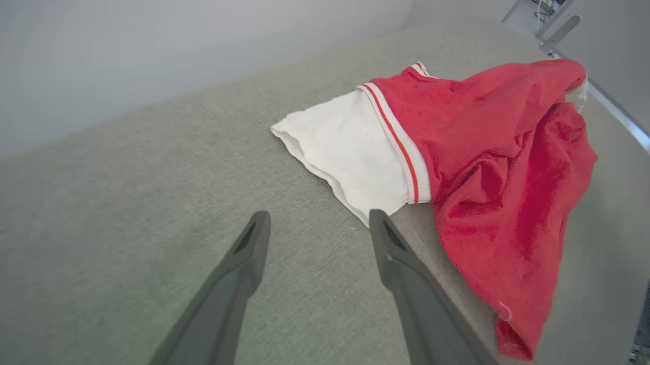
Measure the spot at pixel (354, 263) to the spot at pixel (492, 317), straight line. I need it in cm. 12.3
Can you estimate how far the spot at pixel (350, 333) is from the spot at pixel (169, 28) in cm? 38.6
Please tell me whether the spot at pixel (492, 317) or the spot at pixel (169, 28) is farther from the camera. spot at pixel (169, 28)
Tell me the distance from the viewpoint to the spot at pixel (354, 263). I need it in cm. 18.9
Check: the spot at pixel (107, 191) nearer than 9 centimeters to camera? No
Which one's further back, the spot at pixel (350, 333) or the spot at pixel (598, 215)? spot at pixel (598, 215)
How far does the spot at pixel (170, 195) lie from the point of view of this shot in cm? 19.1
